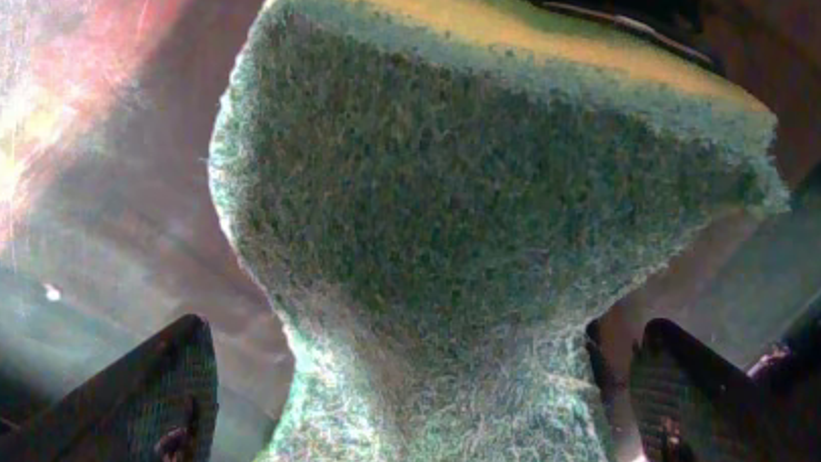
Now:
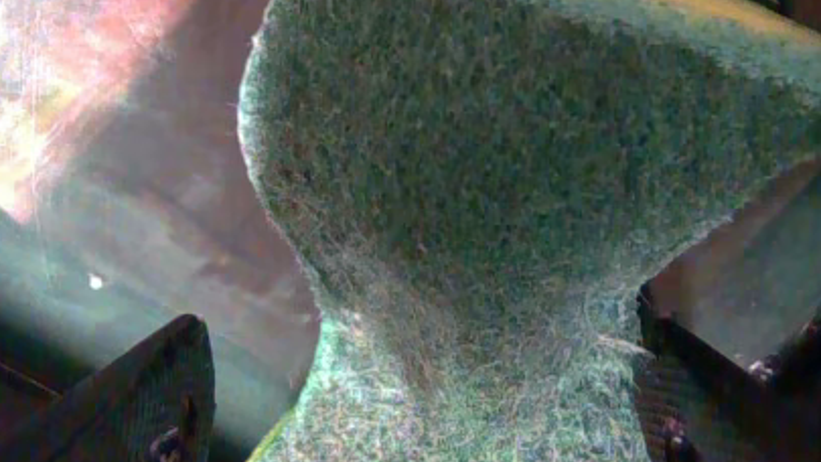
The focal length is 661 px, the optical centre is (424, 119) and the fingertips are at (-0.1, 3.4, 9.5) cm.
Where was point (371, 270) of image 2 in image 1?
[338, 315]
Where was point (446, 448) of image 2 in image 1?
out of view
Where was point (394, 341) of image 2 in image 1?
[361, 383]
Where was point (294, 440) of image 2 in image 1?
out of view
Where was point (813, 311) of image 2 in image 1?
[767, 347]
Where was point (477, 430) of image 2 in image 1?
out of view
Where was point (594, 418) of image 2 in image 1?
[551, 454]
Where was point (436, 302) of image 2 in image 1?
[393, 349]
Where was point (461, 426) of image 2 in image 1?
out of view
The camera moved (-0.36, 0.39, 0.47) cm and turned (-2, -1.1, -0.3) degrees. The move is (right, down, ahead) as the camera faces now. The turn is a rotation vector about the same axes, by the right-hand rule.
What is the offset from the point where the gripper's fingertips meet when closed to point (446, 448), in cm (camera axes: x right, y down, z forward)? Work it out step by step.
Same point in image 1: out of view, so can't triangulate
Depth ≈ 9.6 cm
Right of the camera = (x - centre x) × depth / focal length = (446 - 424) × 9.6 / 661 = 0.3 cm
Down from the camera = (y - centre y) × depth / focal length = (448 - 119) × 9.6 / 661 = 4.8 cm
Offset = (right, down, depth) - fingertips = (0.3, 4.8, 9.6) - (-0.1, 3.4, 9.5) = (0.4, 1.4, 0.1) cm
Between the fingers? maybe
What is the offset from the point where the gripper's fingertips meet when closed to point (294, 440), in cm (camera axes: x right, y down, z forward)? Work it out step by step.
Same point in image 1: out of view, so can't triangulate
Depth ≈ 10.3 cm
Right of the camera = (x - centre x) × depth / focal length = (294 - 424) × 10.3 / 661 = -2.0 cm
Down from the camera = (y - centre y) × depth / focal length = (440 - 119) × 10.3 / 661 = 5.0 cm
Offset = (right, down, depth) - fingertips = (-2.0, 5.0, 10.3) - (-0.1, 3.4, 9.5) = (-1.9, 1.6, 0.8) cm
Between the fingers? no
